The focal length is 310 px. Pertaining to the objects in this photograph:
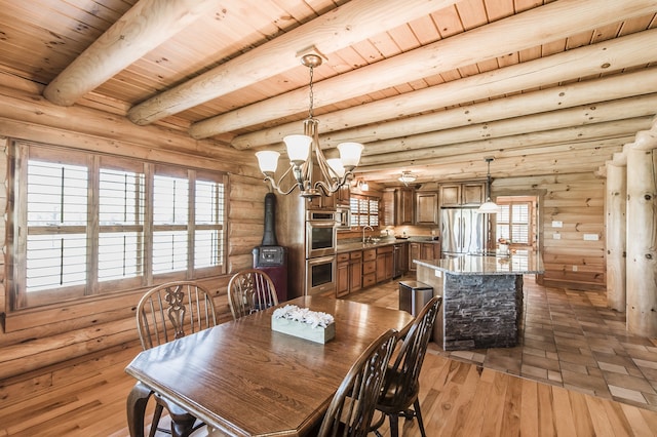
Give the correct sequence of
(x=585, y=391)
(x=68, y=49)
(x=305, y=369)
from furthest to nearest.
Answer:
(x=585, y=391), (x=68, y=49), (x=305, y=369)

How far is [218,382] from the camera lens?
1.27 m

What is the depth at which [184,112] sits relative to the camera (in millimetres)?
3424

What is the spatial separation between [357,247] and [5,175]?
16.0ft

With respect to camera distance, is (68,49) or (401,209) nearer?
(68,49)

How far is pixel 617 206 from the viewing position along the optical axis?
15.6ft

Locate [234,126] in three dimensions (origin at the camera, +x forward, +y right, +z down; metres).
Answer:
(3.32, -1.01, -0.99)

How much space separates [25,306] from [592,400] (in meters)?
4.72

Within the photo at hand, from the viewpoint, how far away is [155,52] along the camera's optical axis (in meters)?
2.14

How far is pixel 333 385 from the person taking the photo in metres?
1.25

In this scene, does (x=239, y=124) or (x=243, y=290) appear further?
(x=239, y=124)

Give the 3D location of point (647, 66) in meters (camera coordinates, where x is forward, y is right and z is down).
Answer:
(2.36, 2.44, -1.17)

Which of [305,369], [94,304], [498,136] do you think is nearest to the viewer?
[305,369]

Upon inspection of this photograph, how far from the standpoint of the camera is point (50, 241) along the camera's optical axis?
2.78 metres

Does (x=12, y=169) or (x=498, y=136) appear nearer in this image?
(x=12, y=169)

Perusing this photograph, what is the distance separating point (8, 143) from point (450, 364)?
4381 millimetres

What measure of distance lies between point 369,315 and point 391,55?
182 centimetres

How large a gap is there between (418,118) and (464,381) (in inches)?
103

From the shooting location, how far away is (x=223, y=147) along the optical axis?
167 inches

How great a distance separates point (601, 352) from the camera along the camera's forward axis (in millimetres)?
3283

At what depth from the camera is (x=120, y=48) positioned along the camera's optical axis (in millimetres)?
1781

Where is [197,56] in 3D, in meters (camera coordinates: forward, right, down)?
(2.19, -0.93, -1.15)

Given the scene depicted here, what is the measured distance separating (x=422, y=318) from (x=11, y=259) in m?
3.29
